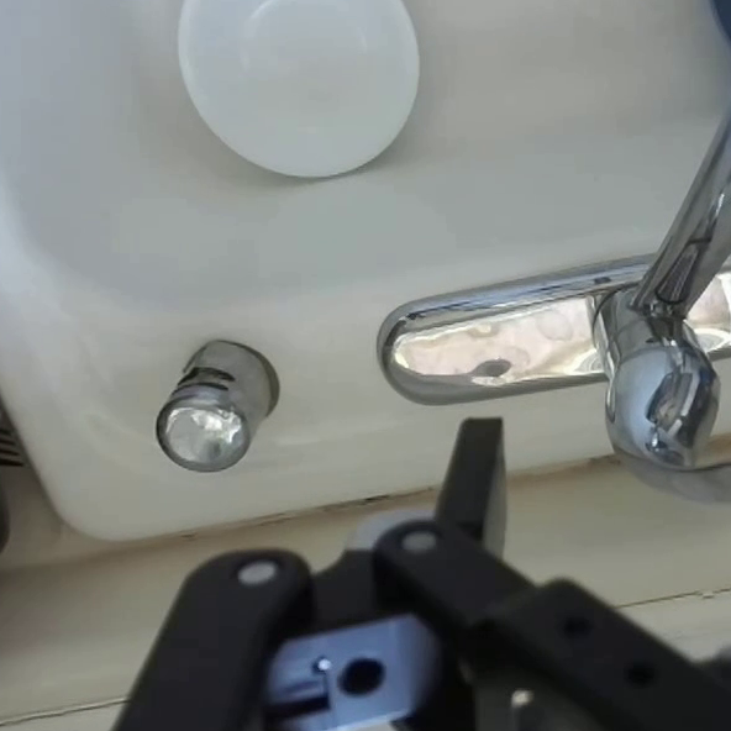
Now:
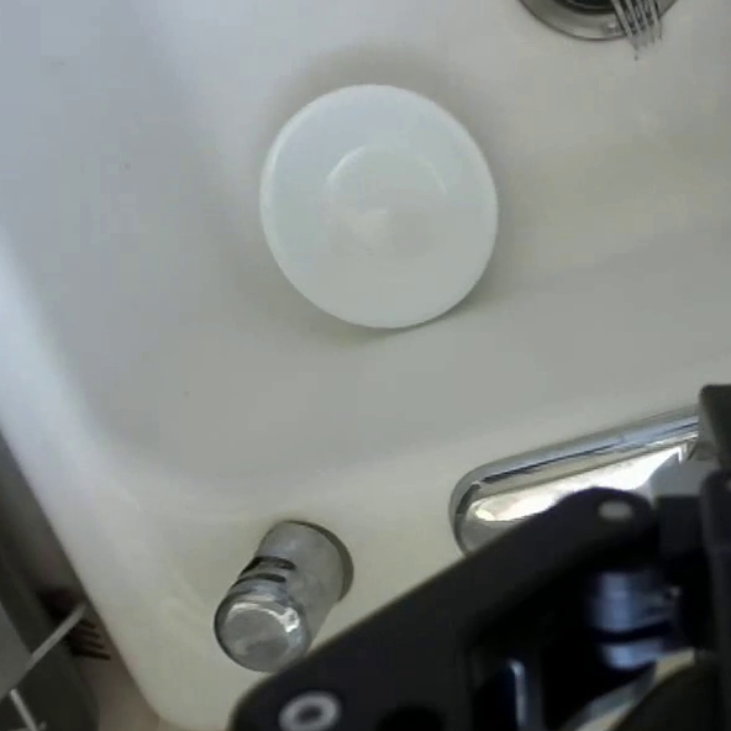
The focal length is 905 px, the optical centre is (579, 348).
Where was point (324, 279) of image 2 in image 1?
[240, 122]
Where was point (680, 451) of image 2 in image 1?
[593, 299]
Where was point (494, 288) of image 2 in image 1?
[408, 149]
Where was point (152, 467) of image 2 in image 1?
[83, 280]
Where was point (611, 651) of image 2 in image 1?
moved
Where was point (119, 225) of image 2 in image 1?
[43, 37]
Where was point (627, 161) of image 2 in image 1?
[543, 43]
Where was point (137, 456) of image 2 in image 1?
[68, 268]
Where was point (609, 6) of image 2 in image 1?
out of view
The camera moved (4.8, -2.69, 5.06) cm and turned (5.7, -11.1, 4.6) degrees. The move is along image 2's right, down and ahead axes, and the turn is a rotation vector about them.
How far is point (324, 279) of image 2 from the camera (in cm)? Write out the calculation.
In image 1: (240, 122)
Lens distortion: small
Corrected for the turn = (240, 122) rotated by (-5.7, 11.1, -4.6) degrees = (421, 244)
Disparity in x = 421 - 324 = 97 px
Pixels from centre = 421 - 579 = -158 px
Depth = (focal length * move right - pixels from centre * move ahead) / disparity = (905 * 4.8 - (-158) * 5.06) / 97 = (4344 - (-799.48)) / 97 = 5143.48 / 97 = 53.0 cm
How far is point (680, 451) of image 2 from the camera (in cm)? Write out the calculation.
In image 1: (593, 299)
Lens distortion: small
Corrected for the turn = (593, 299) rotated by (-5.7, 11.1, -4.6) degrees = (771, 381)
Disparity in x = 771 - 680 = 91 px
Pixels from centre = 771 - 579 = 192 px
Depth = (focal length * move right - pixels from centre * move ahead) / disparity = (905 * 4.8 - 192 * 5.06) / 91 = (4344 - 971.52) / 91 = 3372.48 / 91 = 37.1 cm
